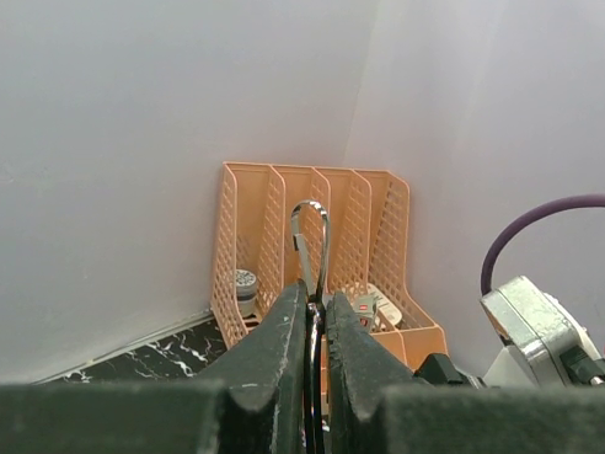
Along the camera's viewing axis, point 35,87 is 578 mm out.
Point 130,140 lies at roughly 687 mm from the camera.
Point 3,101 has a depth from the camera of 560 mm.
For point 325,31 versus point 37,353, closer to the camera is point 37,353.
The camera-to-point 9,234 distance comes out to 609 mm.
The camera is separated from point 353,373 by 80 mm.
